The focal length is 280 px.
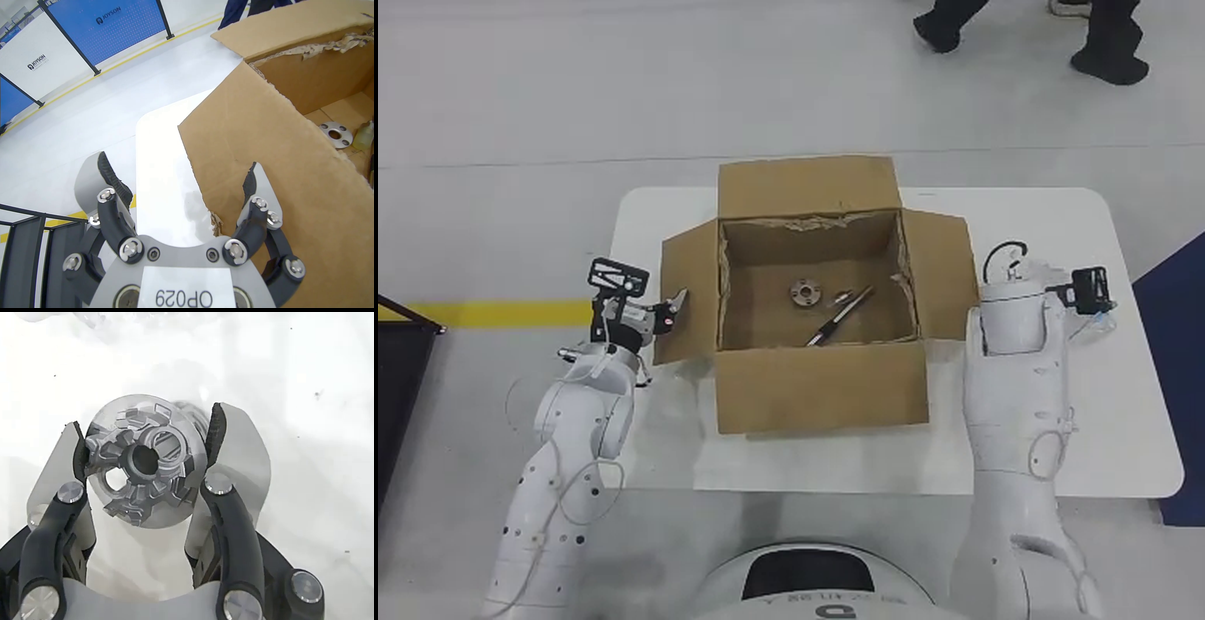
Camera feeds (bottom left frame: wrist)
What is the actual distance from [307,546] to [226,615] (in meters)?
0.122

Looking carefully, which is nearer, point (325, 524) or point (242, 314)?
point (242, 314)

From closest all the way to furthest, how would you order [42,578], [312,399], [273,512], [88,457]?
[42,578], [88,457], [312,399], [273,512]

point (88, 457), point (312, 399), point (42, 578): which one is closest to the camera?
point (42, 578)

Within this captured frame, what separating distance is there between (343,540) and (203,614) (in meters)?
0.125

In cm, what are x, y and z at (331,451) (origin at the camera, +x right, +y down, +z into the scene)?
(7.2, -0.7, 14.6)

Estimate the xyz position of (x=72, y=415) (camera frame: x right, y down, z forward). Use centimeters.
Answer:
(-8.4, -3.5, 18.4)

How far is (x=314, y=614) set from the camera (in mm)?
73

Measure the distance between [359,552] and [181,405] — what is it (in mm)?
126

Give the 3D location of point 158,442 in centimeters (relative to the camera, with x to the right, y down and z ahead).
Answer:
(-1.3, -1.0, 11.3)

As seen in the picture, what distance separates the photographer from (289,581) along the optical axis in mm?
78

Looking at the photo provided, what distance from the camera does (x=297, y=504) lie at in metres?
0.161

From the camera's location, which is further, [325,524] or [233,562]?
[325,524]

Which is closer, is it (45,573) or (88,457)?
(45,573)

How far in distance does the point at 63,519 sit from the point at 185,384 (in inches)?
4.05

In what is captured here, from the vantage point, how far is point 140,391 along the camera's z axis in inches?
6.40

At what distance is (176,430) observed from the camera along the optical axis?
0.372 ft

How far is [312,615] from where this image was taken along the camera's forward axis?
7.3 centimetres

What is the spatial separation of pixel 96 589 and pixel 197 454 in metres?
0.179

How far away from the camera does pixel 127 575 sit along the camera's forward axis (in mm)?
220

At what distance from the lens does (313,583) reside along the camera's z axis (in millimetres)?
78

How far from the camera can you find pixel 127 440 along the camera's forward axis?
113 mm
